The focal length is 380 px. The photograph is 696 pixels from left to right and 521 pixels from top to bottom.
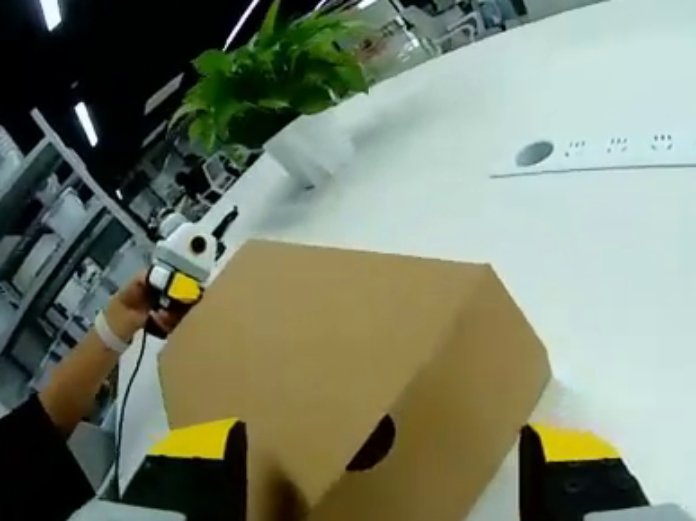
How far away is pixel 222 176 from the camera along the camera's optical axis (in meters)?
4.878

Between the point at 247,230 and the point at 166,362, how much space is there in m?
0.578

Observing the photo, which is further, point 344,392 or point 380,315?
point 380,315

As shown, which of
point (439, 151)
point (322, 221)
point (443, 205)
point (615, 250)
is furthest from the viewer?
point (322, 221)

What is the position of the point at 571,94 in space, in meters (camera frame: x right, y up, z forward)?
(0.257, 0.194, 0.356)

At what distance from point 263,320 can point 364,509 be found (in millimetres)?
139

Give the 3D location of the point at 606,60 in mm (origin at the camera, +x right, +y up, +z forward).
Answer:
(330, 260, 354)

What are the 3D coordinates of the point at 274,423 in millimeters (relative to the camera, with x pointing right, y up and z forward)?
(-32, -69, 148)

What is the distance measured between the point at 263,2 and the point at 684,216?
5952mm

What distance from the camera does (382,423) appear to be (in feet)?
0.374

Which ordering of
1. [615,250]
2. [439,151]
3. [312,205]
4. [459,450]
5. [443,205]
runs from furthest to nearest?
1. [312,205]
2. [439,151]
3. [443,205]
4. [615,250]
5. [459,450]

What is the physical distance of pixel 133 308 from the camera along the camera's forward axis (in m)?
0.480

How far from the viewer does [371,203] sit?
494mm

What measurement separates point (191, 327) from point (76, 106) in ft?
13.187

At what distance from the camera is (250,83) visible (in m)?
0.581

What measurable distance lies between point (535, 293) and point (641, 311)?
75mm

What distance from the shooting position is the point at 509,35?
693mm

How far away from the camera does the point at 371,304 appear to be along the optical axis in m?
0.166

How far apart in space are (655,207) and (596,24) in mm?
504

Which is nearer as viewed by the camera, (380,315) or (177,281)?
(380,315)

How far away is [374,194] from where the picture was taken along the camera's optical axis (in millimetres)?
506

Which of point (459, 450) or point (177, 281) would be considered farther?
point (177, 281)

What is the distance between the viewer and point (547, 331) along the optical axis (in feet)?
0.647
